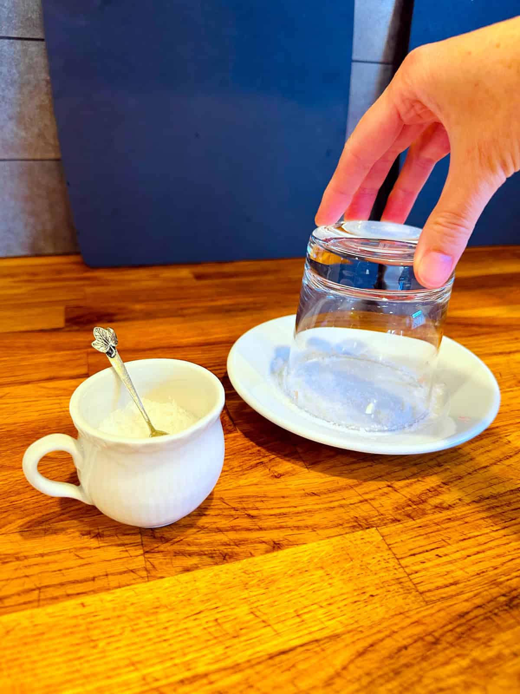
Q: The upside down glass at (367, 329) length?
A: 119 millimeters
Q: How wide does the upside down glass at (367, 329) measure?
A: 83 millimeters
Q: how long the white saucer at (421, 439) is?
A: 145 millimeters
